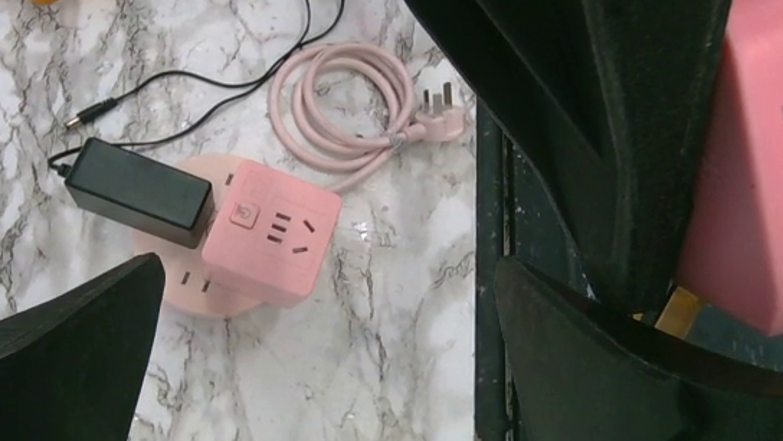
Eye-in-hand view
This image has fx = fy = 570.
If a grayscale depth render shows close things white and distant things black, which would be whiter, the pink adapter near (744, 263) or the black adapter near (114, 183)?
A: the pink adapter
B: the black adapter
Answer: A: the pink adapter
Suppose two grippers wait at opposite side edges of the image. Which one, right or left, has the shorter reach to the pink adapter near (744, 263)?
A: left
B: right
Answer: B: right
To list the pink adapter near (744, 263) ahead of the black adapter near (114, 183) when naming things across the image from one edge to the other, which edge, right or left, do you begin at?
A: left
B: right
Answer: B: right
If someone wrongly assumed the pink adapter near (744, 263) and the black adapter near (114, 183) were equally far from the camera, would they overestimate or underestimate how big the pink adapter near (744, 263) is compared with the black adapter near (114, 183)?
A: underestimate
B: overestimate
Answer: B: overestimate
